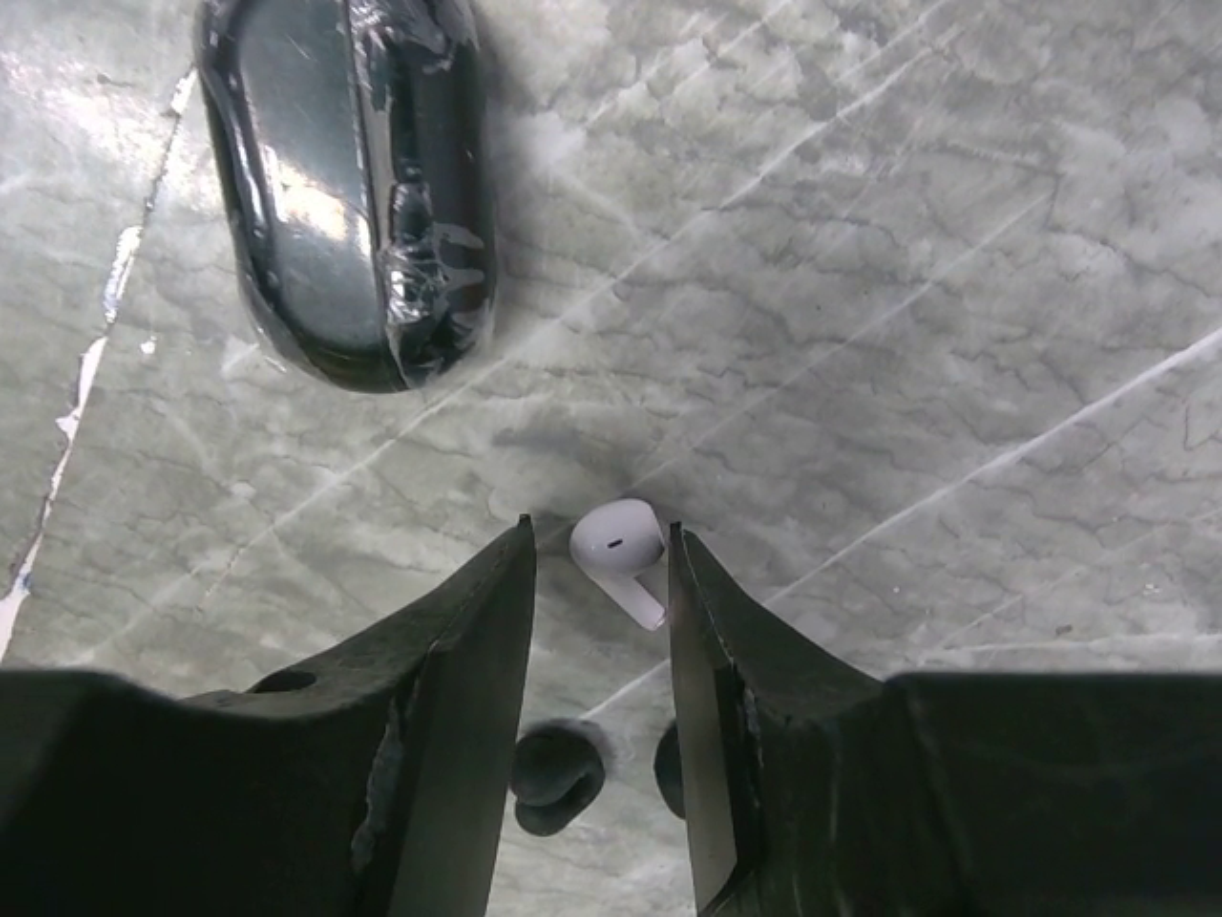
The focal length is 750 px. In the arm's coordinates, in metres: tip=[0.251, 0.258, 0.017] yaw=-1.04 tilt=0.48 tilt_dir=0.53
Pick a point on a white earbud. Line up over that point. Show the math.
White earbud: pixel (617, 543)
Going straight down, the gripper lands at: (598, 542)
Offset right in the image ~ 0.004 m
Offset up in the image ~ 0.000 m
Image right, in the arm's axes = (cos(yaw), sin(yaw)) = (cos(-1.04), sin(-1.04)) = (0.506, -0.862)
Image up, in the arm's axes = (-sin(yaw), cos(yaw)) = (0.862, 0.506)
Move = offset right * image right + offset up * image up = 0.004 * (0.506, -0.862) + 0.000 * (0.862, 0.506) = (0.002, -0.003) m
New position = tip + move = (0.251, 0.258) + (0.002, -0.003) = (0.253, 0.255) m
Distance to move = sqrt(0.002**2 + (-0.003)**2) = 0.004 m
Lined up before the move (within 0.02 m)? 0.004 < 0.02, so yes
